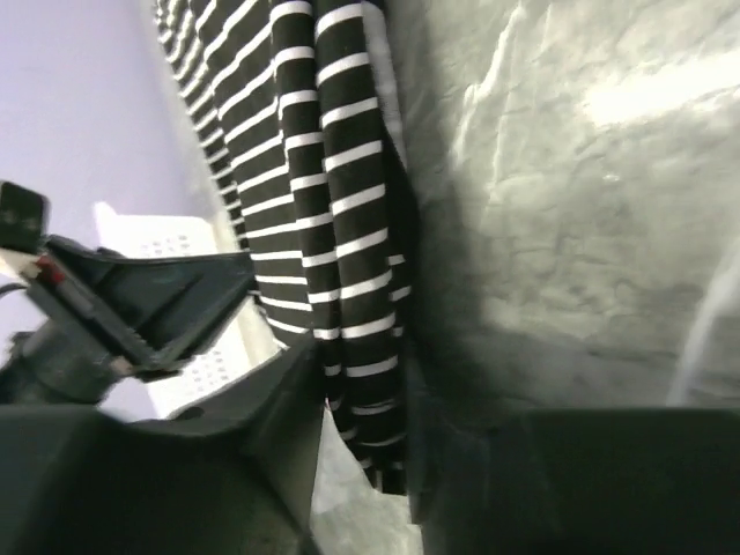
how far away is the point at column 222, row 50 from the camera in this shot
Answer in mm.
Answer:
159 mm from the camera.
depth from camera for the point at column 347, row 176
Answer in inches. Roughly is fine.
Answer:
Roughly 4 in.
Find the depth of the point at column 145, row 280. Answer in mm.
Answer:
Close to 272 mm.
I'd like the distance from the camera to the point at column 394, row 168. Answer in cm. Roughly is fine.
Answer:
Looks like 12 cm.
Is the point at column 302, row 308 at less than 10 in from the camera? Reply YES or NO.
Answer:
YES
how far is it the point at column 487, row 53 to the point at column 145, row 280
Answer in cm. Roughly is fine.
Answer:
Looks like 25 cm.
